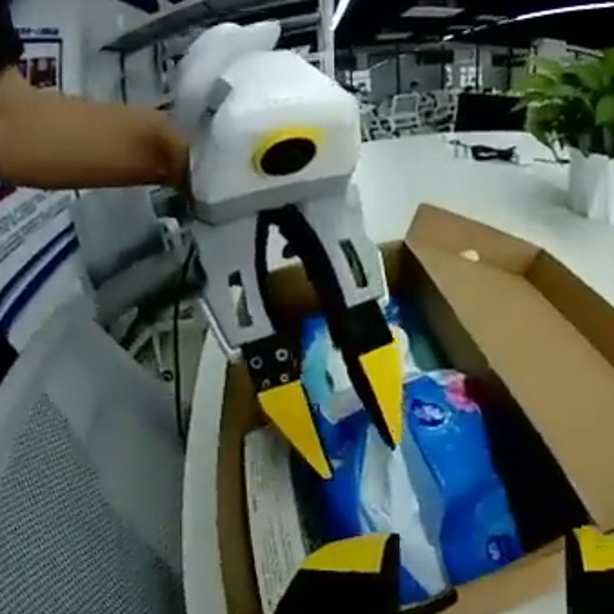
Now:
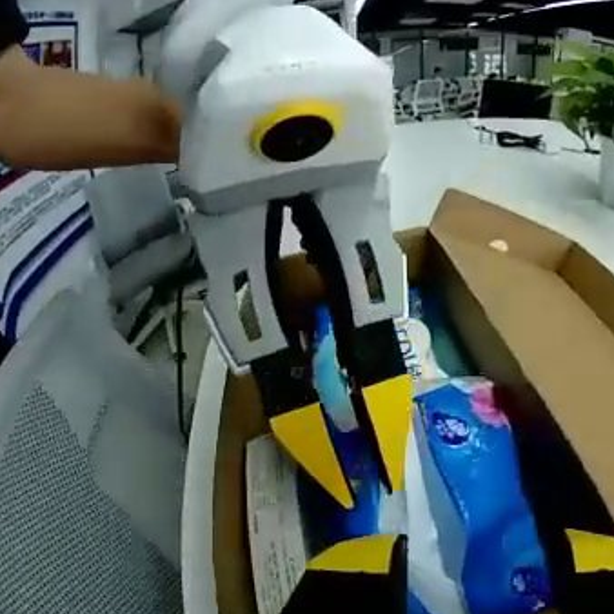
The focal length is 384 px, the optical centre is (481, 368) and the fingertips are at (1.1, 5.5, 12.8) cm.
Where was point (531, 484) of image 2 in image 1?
[501, 461]
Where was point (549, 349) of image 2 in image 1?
[517, 346]
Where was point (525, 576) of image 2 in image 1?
[499, 544]
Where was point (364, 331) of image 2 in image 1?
[354, 311]
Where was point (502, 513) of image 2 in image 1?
[476, 483]
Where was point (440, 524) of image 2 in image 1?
[421, 497]
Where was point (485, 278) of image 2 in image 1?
[457, 285]
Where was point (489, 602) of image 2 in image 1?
[466, 565]
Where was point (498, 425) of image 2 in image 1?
[470, 411]
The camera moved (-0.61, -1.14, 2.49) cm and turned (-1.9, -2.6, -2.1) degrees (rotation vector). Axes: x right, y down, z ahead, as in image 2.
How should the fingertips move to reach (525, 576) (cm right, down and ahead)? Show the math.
Match in image 1: (499, 544)
Lens distortion: too large to triangulate
Depth ≈ 14.3 cm
Right of the camera ≈ 1.9 cm
Down from the camera ≈ 8.7 cm
Offset = (right, down, depth) - fingertips = (1.9, 8.7, 14.3) - (1.1, 5.5, 12.8) = (0.8, 3.2, 1.5) cm
Between the fingers? no
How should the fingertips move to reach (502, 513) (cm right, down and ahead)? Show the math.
Match in image 1: (476, 483)
Lens distortion: small
With the camera's turn undone = (476, 483) rotated by (1.9, 2.6, 2.1) degrees = (489, 469)
Disparity in y = 469 - 513 = -44 px
Pixels from centre = 469 - 368 = 101 px
Depth = (focal length × move down - pixels from centre × move ahead) / disparity = (384 × (-1.14) - 101 × 2.49) / (-44) = (-437.76 - 251.49) / (-44) = -689.25 / (-44) = 15.7 cm
Right of the camera ≈ 0.9 cm
Down from the camera ≈ 6.2 cm
Offset = (right, down, depth) - fingertips = (0.9, 6.2, 15.7) - (1.1, 5.5, 12.8) = (-0.2, 0.7, 2.9) cm
Between the fingers? no
